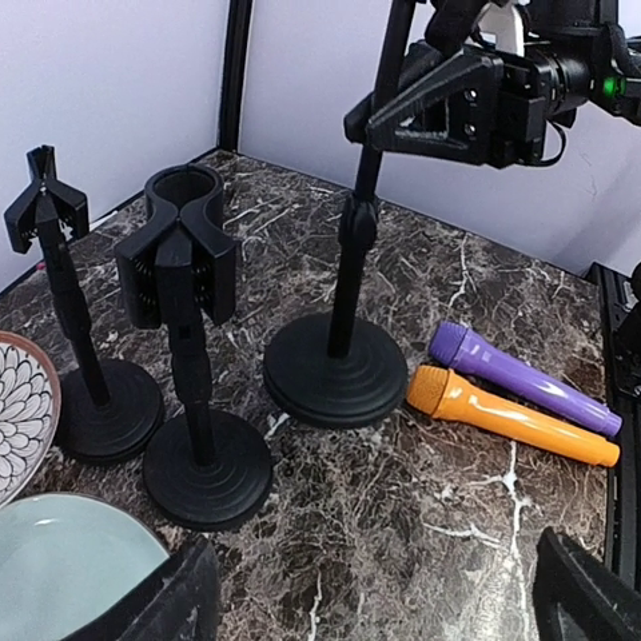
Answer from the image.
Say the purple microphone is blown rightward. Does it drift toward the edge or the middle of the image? the edge
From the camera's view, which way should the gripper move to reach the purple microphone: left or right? right
